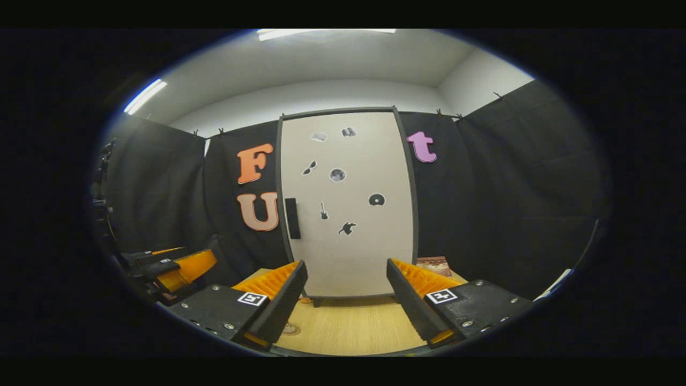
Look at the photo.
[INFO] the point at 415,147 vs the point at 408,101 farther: point at 408,101
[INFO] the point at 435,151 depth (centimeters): 102.2
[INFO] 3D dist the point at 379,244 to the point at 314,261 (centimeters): 18.5
